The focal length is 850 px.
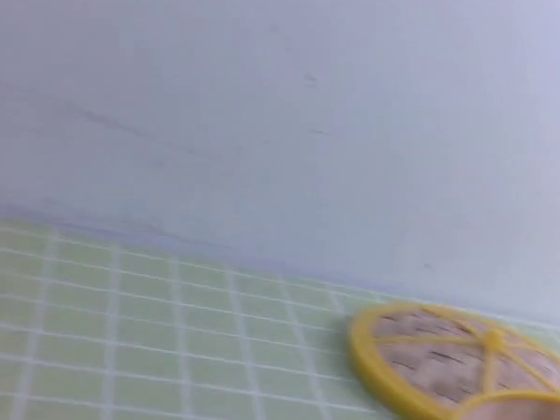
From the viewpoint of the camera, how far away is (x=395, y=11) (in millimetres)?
721

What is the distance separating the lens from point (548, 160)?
802mm

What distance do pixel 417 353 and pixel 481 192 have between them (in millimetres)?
216

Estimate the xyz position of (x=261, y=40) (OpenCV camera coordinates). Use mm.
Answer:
(-15, -138, 710)

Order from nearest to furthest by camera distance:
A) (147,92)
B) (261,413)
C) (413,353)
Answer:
(261,413)
(413,353)
(147,92)

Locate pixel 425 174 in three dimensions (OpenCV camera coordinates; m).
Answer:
(0.134, -0.034, 0.784)

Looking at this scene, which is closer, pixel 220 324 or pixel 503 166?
pixel 220 324

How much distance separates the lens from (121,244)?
756 mm

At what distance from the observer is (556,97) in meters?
0.778

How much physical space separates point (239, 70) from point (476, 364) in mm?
307

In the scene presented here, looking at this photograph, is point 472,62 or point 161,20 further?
point 472,62

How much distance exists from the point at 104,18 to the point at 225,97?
111 mm

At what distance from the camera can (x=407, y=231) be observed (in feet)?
2.641

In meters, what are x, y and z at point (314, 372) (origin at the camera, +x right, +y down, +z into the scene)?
(0.026, 0.123, 0.638)

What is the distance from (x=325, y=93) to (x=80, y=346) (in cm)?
30.0

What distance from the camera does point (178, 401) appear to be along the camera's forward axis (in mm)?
550

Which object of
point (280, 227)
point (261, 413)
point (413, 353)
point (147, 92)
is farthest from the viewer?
point (280, 227)

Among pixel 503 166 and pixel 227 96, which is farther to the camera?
pixel 503 166

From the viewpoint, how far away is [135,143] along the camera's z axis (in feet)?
2.383

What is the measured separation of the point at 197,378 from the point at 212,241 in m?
0.208

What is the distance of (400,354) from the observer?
0.649 metres

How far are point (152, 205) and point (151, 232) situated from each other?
0.085 ft

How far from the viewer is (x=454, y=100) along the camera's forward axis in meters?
0.761
